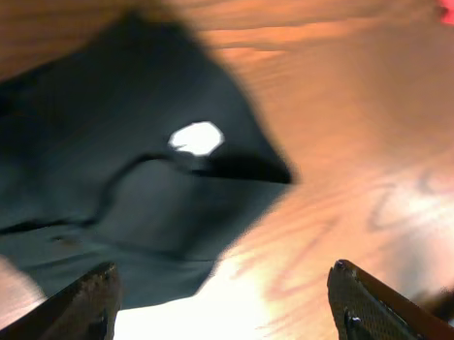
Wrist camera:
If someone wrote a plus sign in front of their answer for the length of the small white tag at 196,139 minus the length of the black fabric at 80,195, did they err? yes
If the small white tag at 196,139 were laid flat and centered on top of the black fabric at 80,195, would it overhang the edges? no
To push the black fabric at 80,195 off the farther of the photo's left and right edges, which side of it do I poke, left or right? left
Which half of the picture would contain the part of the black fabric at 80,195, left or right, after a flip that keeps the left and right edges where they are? left
